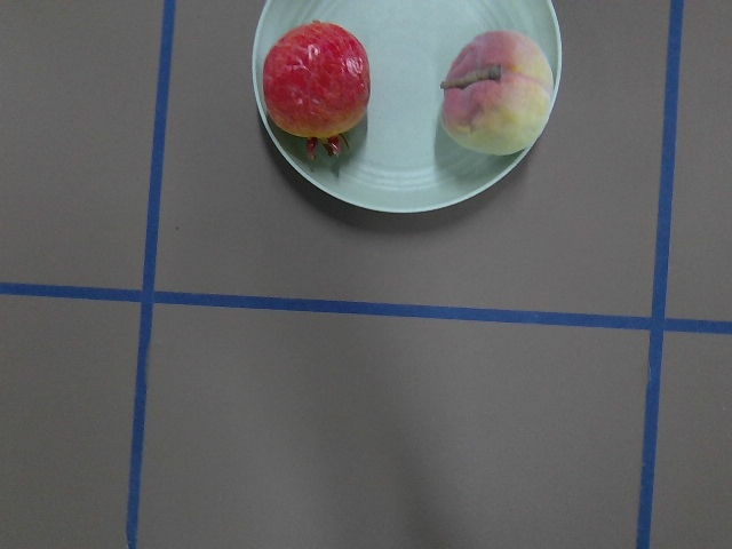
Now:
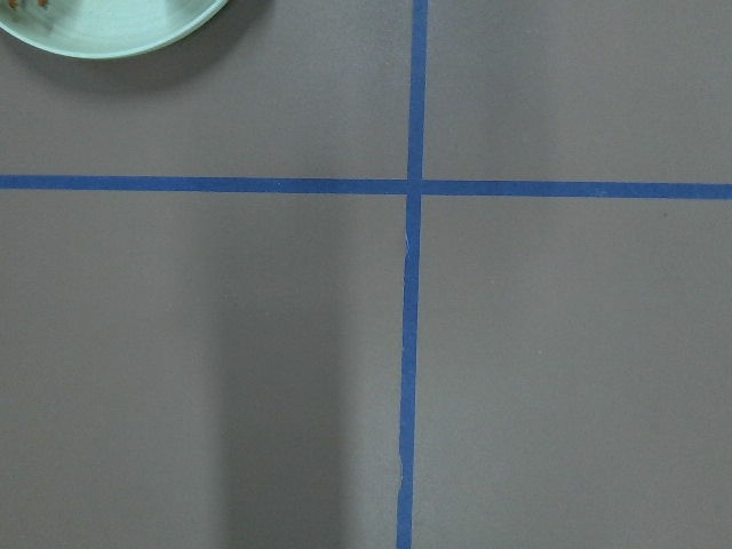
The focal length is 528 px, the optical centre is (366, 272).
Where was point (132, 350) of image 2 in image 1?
[396, 458]
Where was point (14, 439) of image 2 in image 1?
[284, 535]
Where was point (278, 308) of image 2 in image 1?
[531, 425]
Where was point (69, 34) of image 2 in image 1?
[353, 181]
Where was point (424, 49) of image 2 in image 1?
[669, 202]
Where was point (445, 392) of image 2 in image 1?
[679, 503]
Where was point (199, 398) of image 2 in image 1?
[456, 502]
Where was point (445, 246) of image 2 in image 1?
[683, 375]
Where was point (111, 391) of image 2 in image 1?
[376, 494]
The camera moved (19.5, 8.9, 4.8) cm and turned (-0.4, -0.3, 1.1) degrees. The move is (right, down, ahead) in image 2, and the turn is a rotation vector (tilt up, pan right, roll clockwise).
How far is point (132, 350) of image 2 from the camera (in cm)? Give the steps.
Same point in image 1: (396, 458)
Lens distortion: small
Without the rotation = (396, 458) rotated by (0.4, 0.3, -1.1) degrees = (402, 453)
Shift in x = 402 - 132 = 270 px
Pixels from centre = 402 - 366 = 36 px
Depth = (focal length * move right - pixels from centre * move ahead) / shift = (528 * 19.5 - 36 * 4.8) / 270 = (10296 - 172.8) / 270 = 10123.2 / 270 = 37.5 cm
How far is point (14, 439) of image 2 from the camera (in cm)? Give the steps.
Same point in image 1: (284, 535)
Lens distortion: small
Without the rotation = (284, 535) rotated by (0.4, 0.3, -1.1) degrees = (292, 532)
Shift in x = 292 - 14 = 278 px
Pixels from centre = 292 - 366 = -74 px
Depth = (focal length * move right - pixels from centre * move ahead) / shift = (528 * 19.5 - (-74) * 4.8) / 278 = (10296 - (-355.2)) / 278 = 10651.2 / 278 = 38.3 cm
